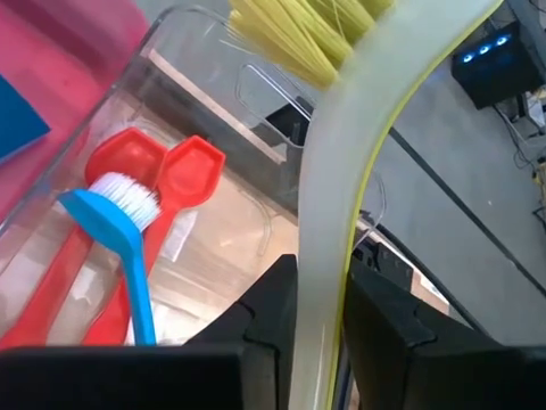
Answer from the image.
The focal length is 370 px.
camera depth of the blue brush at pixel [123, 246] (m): 0.21
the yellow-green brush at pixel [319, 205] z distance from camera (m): 0.09
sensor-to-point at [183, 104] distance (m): 0.27
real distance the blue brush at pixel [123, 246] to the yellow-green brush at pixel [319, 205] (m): 0.16
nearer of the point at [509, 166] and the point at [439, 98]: point at [439, 98]
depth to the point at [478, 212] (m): 2.50
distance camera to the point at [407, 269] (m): 0.39
